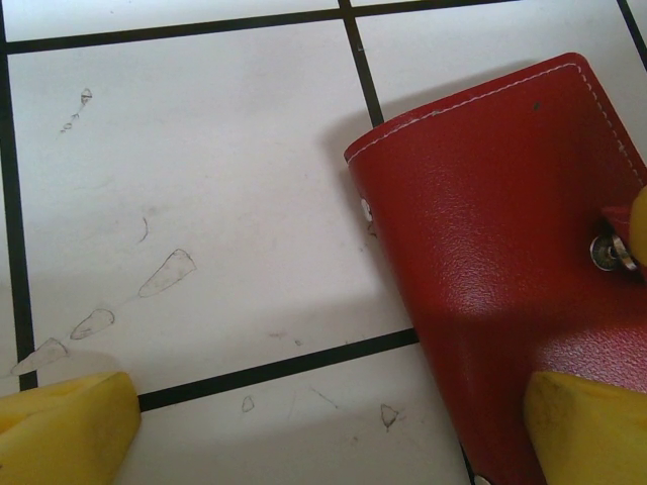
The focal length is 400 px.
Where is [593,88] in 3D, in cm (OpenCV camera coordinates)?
(7.4, -4.3, 10.8)

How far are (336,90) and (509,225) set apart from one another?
0.06 metres

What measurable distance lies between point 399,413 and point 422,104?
0.09 metres

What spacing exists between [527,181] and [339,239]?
0.164ft

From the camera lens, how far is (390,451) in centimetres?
9.8

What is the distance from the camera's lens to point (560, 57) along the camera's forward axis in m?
0.11

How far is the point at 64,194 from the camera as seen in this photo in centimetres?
10.2

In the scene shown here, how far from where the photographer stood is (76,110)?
4.22 inches

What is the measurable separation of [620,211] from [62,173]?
0.465ft

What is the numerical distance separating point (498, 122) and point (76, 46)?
11.7cm

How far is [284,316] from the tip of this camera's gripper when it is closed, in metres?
0.02

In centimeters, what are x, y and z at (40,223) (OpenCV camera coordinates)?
(-7.1, -0.5, 10.0)

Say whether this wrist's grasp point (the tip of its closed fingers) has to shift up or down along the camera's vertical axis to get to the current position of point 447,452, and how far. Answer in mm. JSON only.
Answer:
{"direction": "down", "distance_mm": 18}

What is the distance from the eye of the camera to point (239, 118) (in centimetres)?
11.2

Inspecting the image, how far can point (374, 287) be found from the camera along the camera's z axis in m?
0.11

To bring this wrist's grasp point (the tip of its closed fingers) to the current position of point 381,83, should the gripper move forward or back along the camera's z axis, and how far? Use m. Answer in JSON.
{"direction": "forward", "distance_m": 0.027}

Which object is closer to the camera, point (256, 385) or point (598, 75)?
point (256, 385)

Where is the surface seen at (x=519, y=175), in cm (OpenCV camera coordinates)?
(5.0, -1.7, 10.0)

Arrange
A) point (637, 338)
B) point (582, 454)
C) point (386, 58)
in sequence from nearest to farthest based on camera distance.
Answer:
point (582, 454), point (637, 338), point (386, 58)

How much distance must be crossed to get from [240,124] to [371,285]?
5.8 centimetres

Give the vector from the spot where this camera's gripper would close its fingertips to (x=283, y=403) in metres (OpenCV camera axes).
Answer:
(-0.011, 0.005, 0.004)

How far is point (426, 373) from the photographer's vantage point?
0.340ft

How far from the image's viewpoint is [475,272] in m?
0.09

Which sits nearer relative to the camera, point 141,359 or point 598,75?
point 141,359

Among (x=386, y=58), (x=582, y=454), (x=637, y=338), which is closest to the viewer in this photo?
(x=582, y=454)

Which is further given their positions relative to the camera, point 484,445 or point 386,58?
point 386,58

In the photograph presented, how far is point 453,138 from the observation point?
100 millimetres
